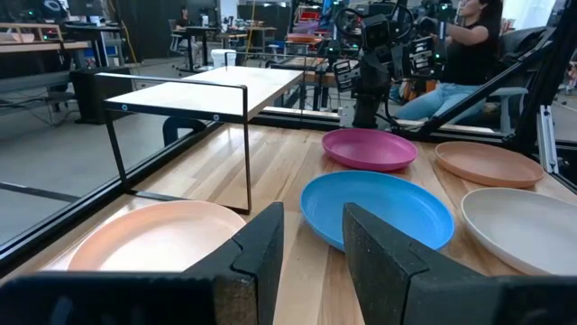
distance from fingertips to the blue plate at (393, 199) (cm) = 36.7
